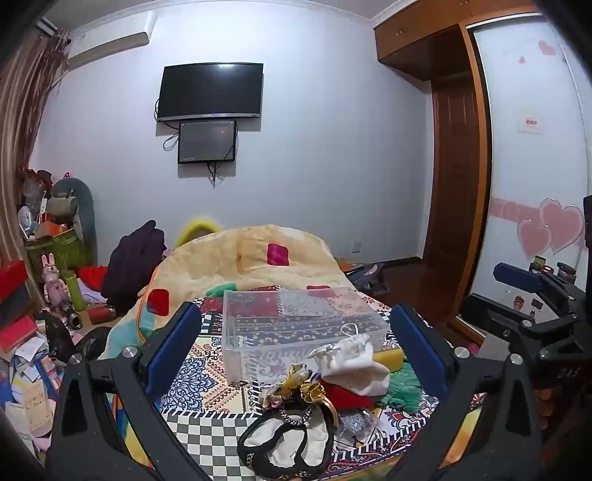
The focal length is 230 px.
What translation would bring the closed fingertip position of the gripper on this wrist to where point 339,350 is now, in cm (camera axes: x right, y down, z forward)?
(4.7, 8.8, 9.5)

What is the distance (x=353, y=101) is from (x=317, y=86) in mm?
337

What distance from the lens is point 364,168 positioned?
1.796 meters

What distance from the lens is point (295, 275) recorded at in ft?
2.537

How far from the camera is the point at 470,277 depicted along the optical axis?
1057 mm

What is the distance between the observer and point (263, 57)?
1.295 meters

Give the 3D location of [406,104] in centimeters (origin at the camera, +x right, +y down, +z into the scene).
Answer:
(106.9, -131.3, 175.1)

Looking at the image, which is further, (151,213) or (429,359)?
(151,213)

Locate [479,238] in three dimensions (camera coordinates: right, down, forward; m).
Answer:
(1.045, -0.003, 0.989)

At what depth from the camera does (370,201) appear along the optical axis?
190.5cm

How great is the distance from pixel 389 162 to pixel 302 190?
876 mm

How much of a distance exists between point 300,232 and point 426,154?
73.50 inches

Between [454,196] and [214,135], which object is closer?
[214,135]

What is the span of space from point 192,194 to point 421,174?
2.105 m

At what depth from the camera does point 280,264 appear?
837mm

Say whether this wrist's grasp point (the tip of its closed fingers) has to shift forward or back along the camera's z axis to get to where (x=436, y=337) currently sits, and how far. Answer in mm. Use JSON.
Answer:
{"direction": "back", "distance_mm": 56}

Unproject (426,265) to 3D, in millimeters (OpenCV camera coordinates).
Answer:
(1396, 281, 2163)

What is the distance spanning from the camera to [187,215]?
1478 millimetres

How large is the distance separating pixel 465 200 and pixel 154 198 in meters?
2.529

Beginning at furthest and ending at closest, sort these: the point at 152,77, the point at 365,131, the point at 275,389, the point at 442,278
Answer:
the point at 442,278, the point at 365,131, the point at 152,77, the point at 275,389

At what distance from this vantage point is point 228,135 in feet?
4.423

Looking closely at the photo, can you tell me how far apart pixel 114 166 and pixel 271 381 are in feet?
5.667

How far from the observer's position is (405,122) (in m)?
1.799

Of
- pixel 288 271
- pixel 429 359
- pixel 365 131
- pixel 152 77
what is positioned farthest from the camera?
pixel 365 131

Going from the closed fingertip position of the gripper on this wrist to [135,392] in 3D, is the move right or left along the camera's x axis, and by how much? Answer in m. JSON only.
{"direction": "left", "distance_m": 0.048}

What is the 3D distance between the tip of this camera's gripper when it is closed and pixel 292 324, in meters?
0.337

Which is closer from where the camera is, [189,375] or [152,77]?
[189,375]
